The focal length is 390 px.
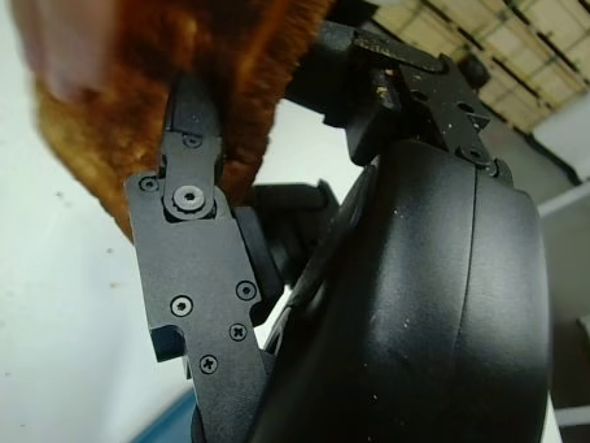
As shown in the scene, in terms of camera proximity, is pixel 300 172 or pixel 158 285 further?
pixel 300 172

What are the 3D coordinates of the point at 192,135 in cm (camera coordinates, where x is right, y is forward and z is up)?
(-2.3, 8.5, 1.9)

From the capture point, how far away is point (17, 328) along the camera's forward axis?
0.619 ft

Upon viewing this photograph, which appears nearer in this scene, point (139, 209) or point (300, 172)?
point (139, 209)

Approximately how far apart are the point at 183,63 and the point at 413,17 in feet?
10.662

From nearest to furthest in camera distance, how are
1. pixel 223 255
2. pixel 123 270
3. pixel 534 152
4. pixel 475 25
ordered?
1. pixel 223 255
2. pixel 123 270
3. pixel 475 25
4. pixel 534 152

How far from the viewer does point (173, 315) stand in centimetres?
6.8

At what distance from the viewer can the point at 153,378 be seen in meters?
0.215

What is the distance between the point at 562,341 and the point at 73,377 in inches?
103.02

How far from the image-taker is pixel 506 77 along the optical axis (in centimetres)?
331.9

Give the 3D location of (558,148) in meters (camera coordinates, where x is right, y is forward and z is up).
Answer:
(2.455, 3.797, 0.676)

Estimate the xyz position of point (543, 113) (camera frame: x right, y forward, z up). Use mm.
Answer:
(2202, 3601, 952)

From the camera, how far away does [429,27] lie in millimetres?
2956

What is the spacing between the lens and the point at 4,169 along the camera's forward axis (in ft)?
0.724

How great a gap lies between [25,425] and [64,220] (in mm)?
112

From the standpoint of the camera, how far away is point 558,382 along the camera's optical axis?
6.514ft

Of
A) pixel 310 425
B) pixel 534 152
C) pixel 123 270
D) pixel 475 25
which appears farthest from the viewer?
pixel 534 152

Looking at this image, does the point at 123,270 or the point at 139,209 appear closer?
the point at 139,209

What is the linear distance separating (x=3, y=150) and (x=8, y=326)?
0.356 ft

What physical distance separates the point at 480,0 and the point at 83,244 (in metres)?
3.389

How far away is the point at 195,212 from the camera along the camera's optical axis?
0.253 feet

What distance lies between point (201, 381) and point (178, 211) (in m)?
0.032

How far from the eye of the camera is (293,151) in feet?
1.378
